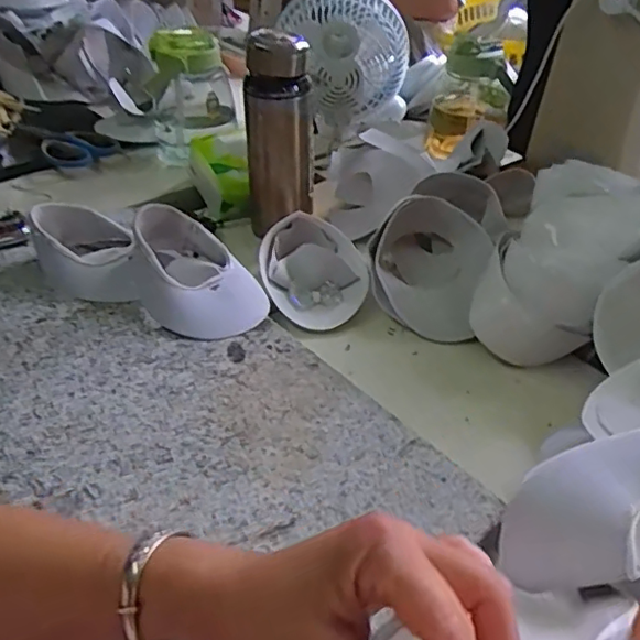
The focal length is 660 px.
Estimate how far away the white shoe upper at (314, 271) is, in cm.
71.7
